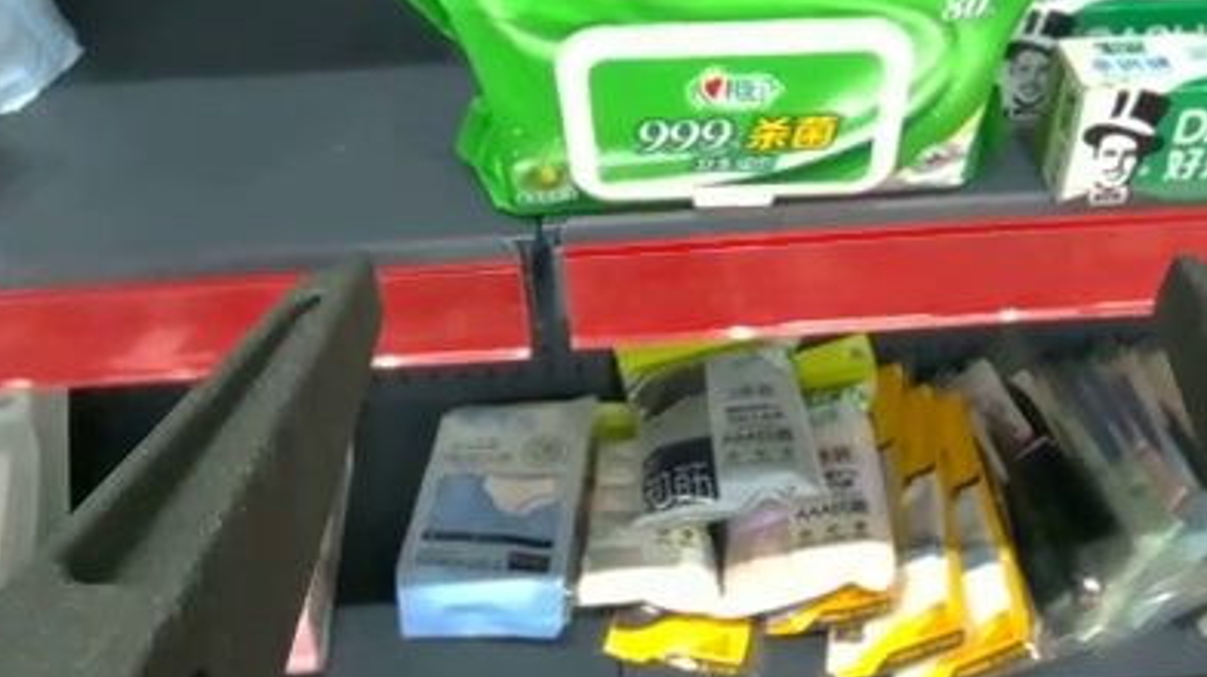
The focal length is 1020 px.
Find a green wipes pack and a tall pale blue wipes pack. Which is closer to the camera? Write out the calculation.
Green wipes pack: at (734, 50), depth ≈ 32.7 cm
Tall pale blue wipes pack: at (488, 546), depth ≈ 72.5 cm
Depths: 32.7 < 72.5
Closer to the camera: green wipes pack
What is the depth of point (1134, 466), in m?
0.72
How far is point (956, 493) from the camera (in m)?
0.72
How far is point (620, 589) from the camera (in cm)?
70.2
